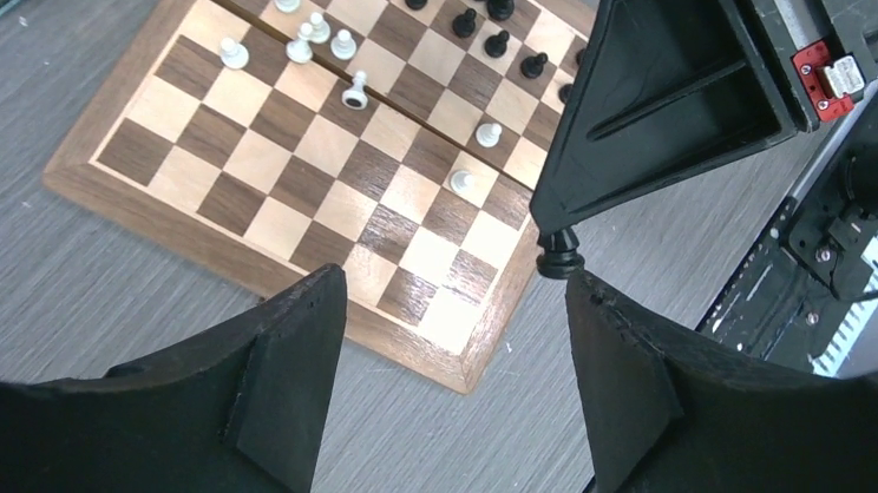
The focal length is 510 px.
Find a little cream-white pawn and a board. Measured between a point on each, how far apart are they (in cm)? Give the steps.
Little cream-white pawn: at (342, 44), depth: about 31.4 cm
Board: at (273, 181), depth: about 31.5 cm
Gap in the image plane: about 9.5 cm
Depth gap = 31.5 - 31.4 = 0.1 cm
Distance = sqrt(gap in the image plane^2 + depth gap^2) = sqrt(9.5^2 + 0.1^2) = 9.5 cm
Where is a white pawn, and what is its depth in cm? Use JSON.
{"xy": [297, 50], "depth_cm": 31.4}
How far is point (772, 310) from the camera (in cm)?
42.6
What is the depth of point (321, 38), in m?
0.321
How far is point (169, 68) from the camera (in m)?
0.303
